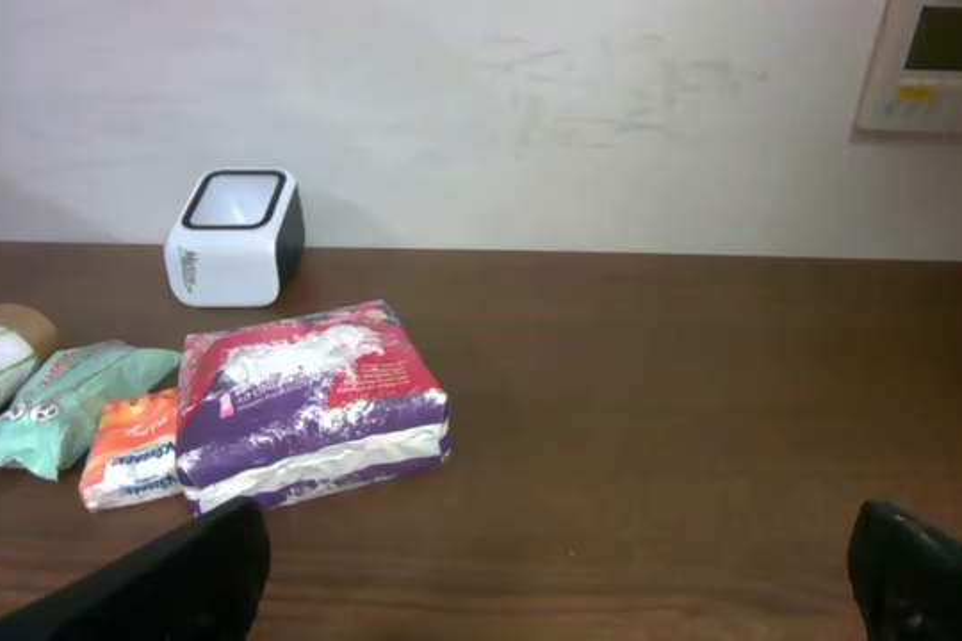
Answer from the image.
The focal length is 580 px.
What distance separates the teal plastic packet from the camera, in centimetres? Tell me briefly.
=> Its depth is about 30.1 cm.
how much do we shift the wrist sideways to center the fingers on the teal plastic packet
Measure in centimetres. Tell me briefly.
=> For the teal plastic packet: 27.0 cm left.
